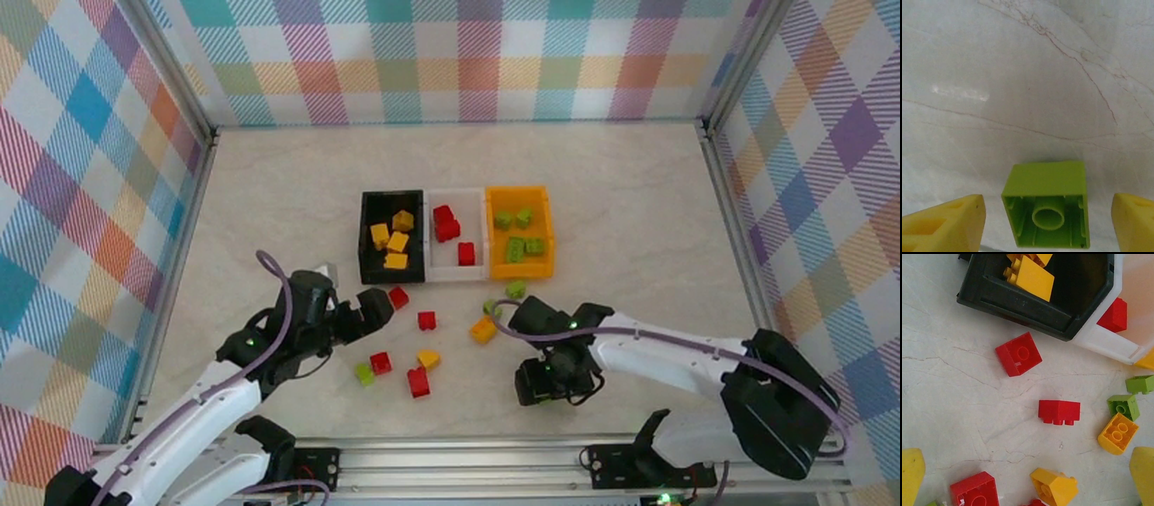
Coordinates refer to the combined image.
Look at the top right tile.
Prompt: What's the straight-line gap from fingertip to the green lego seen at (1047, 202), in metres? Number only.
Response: 0.013

